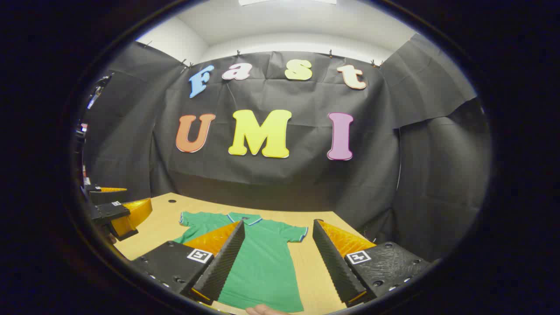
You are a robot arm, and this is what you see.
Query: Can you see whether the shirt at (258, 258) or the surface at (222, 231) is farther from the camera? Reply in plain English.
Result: The shirt at (258, 258) is deeper.
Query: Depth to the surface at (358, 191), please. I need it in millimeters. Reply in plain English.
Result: Close to 713 mm.
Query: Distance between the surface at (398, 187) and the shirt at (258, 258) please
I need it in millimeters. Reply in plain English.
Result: That's roughly 827 mm.
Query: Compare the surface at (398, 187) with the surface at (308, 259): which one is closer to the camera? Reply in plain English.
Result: I'd say the surface at (308, 259).
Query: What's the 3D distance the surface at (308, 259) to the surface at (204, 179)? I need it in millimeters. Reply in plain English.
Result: Estimated: 726 mm.
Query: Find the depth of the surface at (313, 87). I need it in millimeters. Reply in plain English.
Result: Around 796 mm.
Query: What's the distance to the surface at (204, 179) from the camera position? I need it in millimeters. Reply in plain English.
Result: That's 747 mm.
